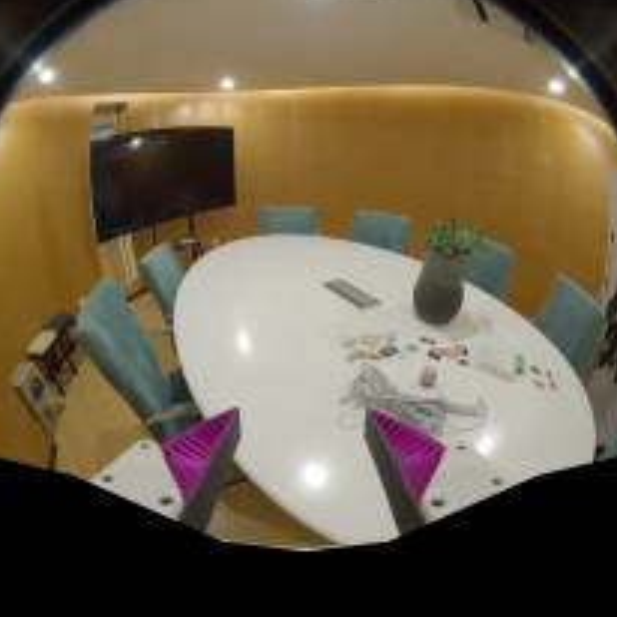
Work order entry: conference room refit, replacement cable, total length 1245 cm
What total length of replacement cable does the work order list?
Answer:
1245 cm
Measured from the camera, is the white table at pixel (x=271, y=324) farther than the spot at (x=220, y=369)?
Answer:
Yes
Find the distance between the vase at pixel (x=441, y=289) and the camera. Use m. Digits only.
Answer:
0.836
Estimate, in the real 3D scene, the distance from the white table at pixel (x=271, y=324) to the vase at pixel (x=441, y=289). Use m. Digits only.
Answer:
0.622
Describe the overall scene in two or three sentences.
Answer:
This looks like a meeting room with a large oval table surrounded by teal chairs and a big dark screen on a stand. On the table are a potted plant, a tangled cord and a scatter of small colourful items. Two gripper fingers reach in from the bottom of the view.
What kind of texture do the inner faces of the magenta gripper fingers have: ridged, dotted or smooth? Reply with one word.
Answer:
Ridged
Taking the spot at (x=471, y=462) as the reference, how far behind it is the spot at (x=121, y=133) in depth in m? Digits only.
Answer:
1.384
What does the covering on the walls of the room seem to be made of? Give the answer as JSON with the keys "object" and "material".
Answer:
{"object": "wall covering", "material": "wood"}
